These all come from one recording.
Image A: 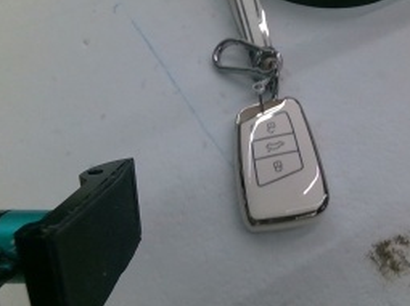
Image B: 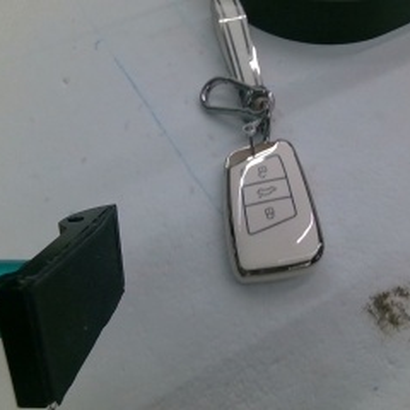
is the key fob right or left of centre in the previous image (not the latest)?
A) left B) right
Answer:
B
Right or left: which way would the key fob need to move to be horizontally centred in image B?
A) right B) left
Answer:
B
